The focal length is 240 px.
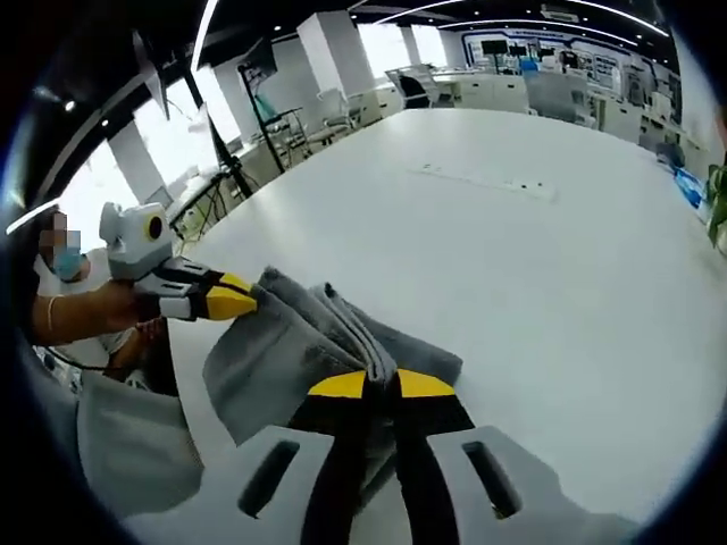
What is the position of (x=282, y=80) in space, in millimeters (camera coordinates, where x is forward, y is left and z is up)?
(3249, 1751, 3500)

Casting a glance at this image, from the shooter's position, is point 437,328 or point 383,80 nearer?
point 437,328

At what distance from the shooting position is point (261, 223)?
0.49m

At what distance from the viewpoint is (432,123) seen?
0.69 meters

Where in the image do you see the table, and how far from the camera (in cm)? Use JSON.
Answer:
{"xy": [545, 250], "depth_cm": 23.3}

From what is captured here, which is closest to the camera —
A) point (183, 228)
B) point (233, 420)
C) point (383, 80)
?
point (233, 420)

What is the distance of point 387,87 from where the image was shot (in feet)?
9.11

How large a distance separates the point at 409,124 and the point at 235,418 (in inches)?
35.53

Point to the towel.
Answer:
[295, 346]

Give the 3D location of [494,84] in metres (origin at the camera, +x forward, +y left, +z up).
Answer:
(1.712, -1.227, 1.870)

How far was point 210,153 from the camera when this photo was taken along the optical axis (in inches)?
23.38

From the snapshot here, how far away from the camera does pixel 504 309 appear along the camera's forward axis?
0.20 m

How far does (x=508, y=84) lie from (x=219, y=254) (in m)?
2.70

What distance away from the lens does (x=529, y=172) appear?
351mm

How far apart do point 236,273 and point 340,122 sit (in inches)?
120.78

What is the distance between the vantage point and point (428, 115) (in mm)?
796

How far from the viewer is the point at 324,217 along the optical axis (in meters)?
0.42

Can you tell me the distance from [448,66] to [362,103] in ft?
10.77

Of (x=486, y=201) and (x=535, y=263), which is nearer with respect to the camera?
(x=535, y=263)
